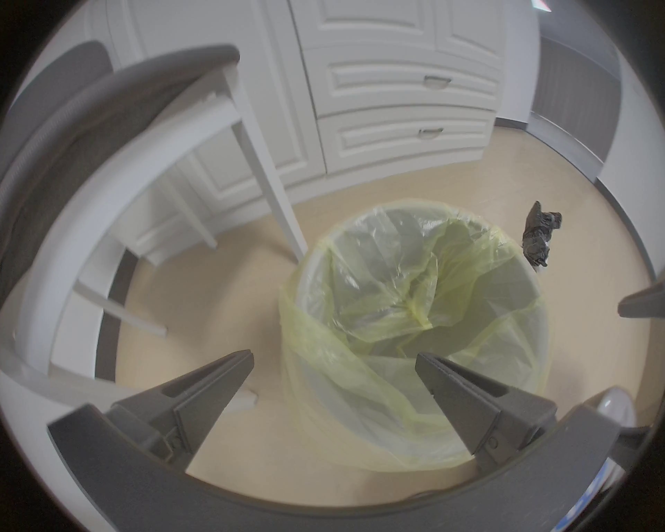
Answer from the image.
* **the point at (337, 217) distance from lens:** 21.3 inches
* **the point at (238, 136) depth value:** 7.1 inches
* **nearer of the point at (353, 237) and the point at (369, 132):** The point at (353, 237)
